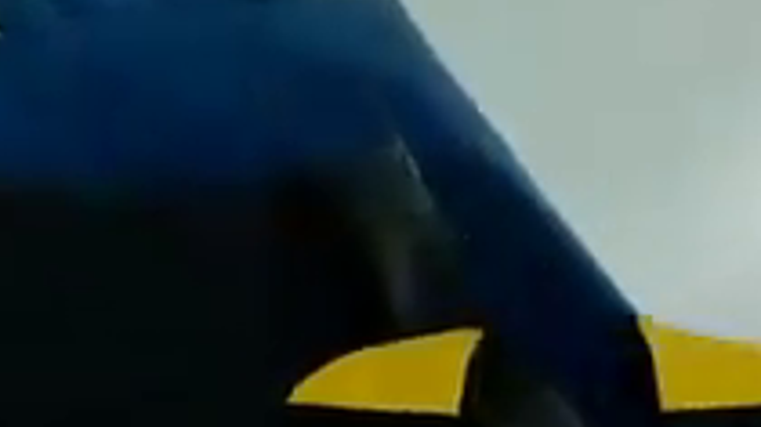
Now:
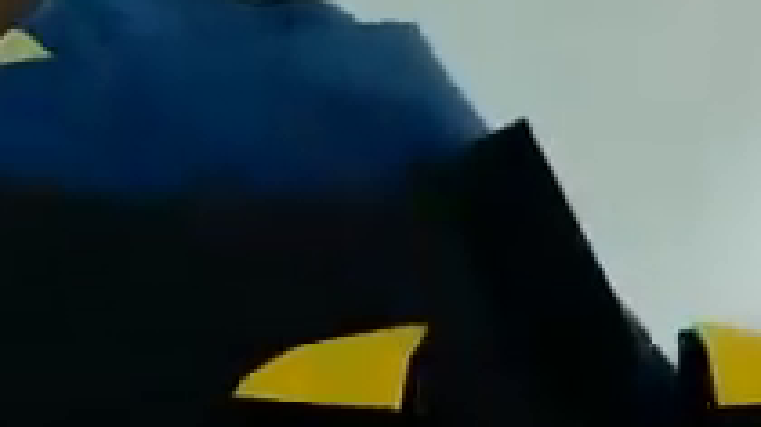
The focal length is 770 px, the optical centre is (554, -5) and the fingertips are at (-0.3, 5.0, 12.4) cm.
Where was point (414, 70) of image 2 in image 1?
[394, 39]
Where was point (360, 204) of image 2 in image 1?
[339, 184]
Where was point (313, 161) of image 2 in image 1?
[287, 138]
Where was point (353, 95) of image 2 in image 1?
[331, 65]
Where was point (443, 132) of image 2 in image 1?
[426, 104]
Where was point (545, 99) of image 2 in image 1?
[531, 66]
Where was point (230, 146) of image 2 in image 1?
[197, 125]
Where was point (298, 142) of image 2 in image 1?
[271, 119]
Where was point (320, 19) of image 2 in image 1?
out of view
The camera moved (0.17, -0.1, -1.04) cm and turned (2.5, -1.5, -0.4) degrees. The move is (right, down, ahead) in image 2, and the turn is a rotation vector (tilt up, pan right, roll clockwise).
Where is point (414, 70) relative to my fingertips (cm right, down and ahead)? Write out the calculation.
In image 1: (394, 39)
Lens distortion: small
Corrected for the turn = (394, 39) rotated by (-2.5, 1.5, 0.4) degrees = (414, 71)
Disparity in y = 71 − 70 = 1 px, too small to triangulate
Depth by eye ≈ 20.4 cm
Right of the camera = (x − centre x) × depth / focal length = (414 − 554) × 20.4 / 770 = -3.7 cm
Down from the camera = (y − centre y) × depth / focal length = (70 − (-5)) × 20.4 / 770 = 2.0 cm
From the fingertips = (right, down, depth) − fingertips = (-3.7, 2.0, 20.4) − (-0.3, 5.0, 12.4) = (-3.4, -3.0, 8.0) cm
Between the fingers? no
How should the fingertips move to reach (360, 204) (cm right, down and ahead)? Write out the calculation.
In image 1: (339, 184)
Lens distortion: too large to triangulate
Depth by eye ≈ 15.7 cm
Right of the camera ≈ -4.1 cm
Down from the camera ≈ 4.5 cm
From the fingertips = (right, down, depth) − fingertips = (-4.1, 4.5, 15.7) − (-0.3, 5.0, 12.4) = (-3.8, -0.5, 3.3) cm
Between the fingers? no
